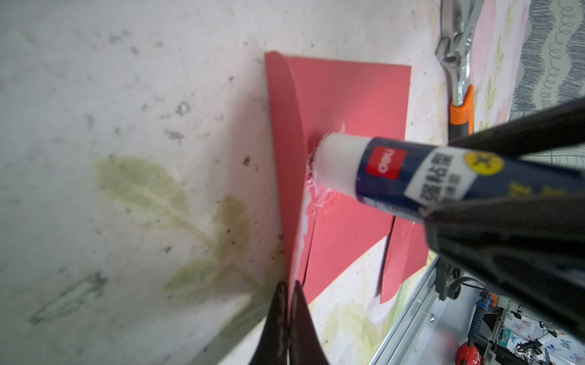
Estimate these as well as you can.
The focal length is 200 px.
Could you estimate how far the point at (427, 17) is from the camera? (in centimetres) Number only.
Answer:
13.4
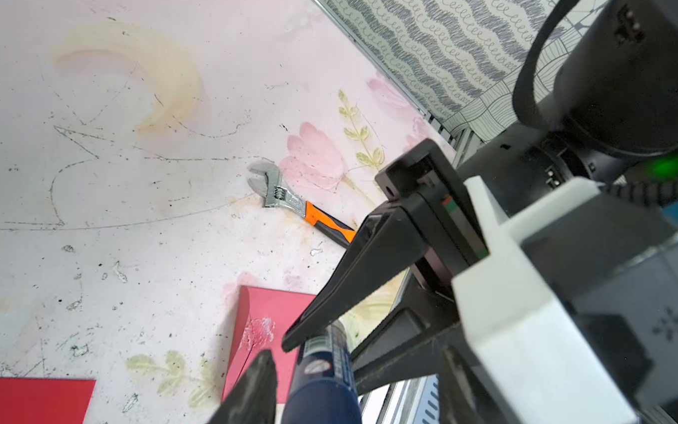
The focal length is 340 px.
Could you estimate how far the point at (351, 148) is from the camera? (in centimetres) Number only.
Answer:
54.4
